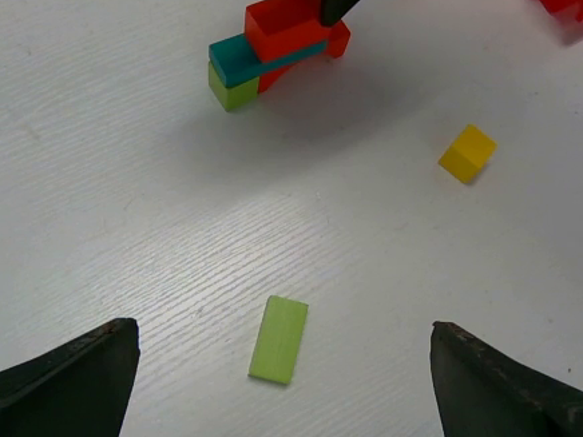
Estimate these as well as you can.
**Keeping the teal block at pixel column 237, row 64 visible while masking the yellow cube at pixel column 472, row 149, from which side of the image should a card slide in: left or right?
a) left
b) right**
b

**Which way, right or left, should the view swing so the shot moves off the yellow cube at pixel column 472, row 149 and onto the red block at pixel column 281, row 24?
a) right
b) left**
b

